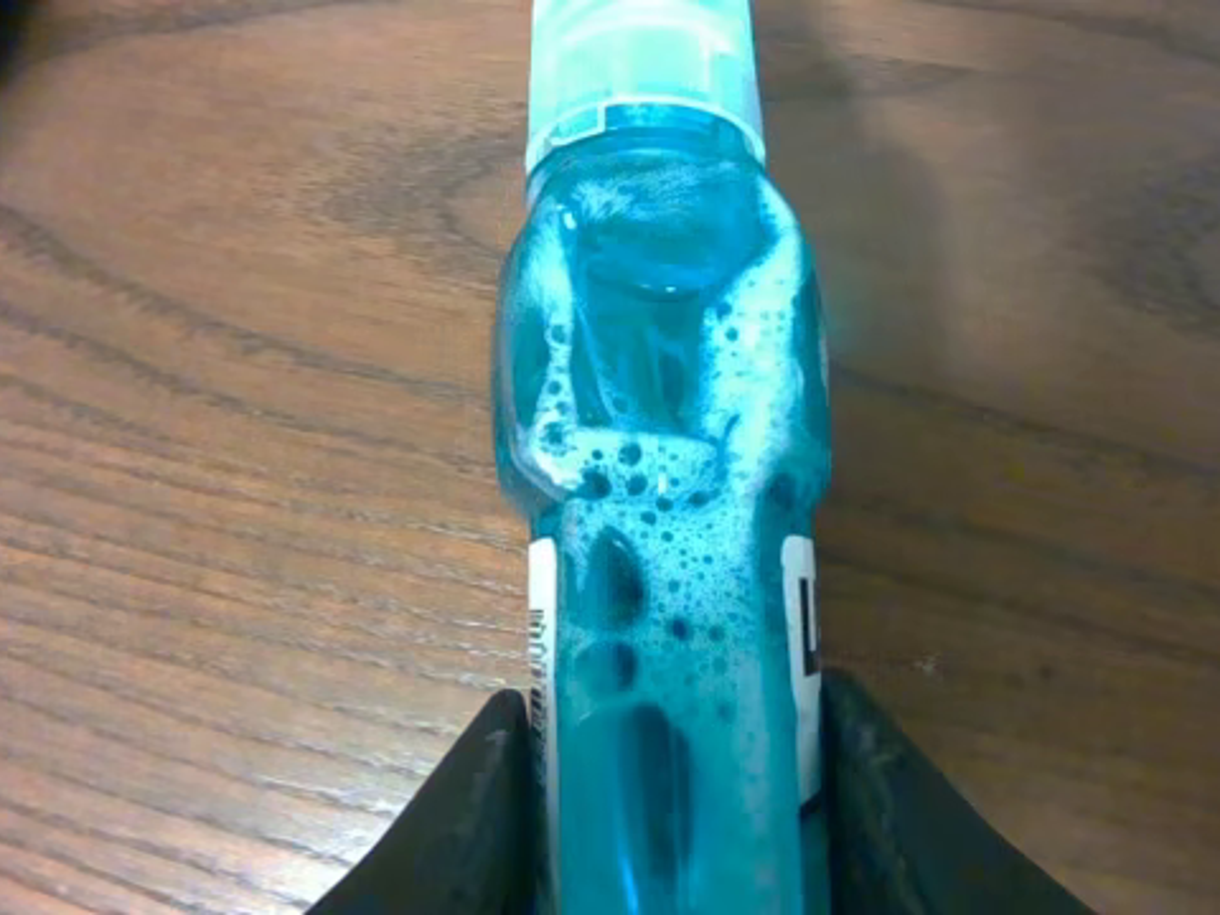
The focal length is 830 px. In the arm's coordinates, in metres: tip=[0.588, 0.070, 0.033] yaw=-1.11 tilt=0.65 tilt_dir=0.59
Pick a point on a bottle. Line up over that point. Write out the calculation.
Bottle: pixel (662, 357)
Spot straight below the gripper: (649, 756)
Error right in the image ≈ 0.003 m
Error up in the image ≈ 0.041 m
Image right, in the arm's axes = (cos(yaw), sin(yaw)) = (cos(-1.11), sin(-1.11)) = (0.445, -0.896)
Image up, in the arm's axes = (-sin(yaw), cos(yaw)) = (0.896, 0.445)
Move = error right × image right + error up × image up = 0.003 × (0.445, -0.896) + 0.041 × (0.896, 0.445) = (0.038, 0.016) m
Target = tip + move = (0.588, 0.070) + (0.038, 0.016) = (0.626, 0.086) m
Length of the move = √(0.038² + 0.016²) = 0.041 m
Lined up already (within 0.02 m)? 0.041 ≥ 0.02, so no
